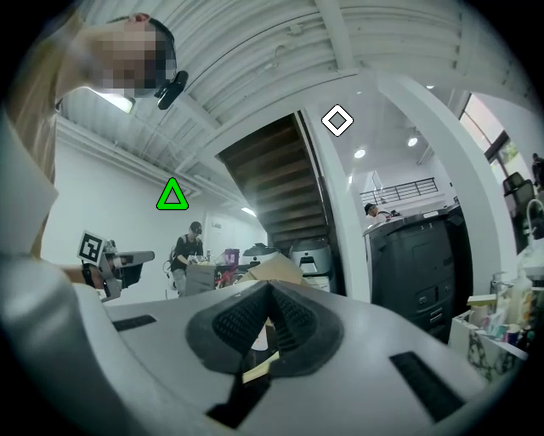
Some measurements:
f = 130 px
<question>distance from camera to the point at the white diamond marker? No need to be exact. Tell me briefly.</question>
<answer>2.8 m or so.</answer>
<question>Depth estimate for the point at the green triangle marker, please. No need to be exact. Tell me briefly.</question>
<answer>It's 2.5 m away.</answer>
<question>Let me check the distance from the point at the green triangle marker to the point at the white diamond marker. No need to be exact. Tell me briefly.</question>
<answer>About 4.6 m.</answer>
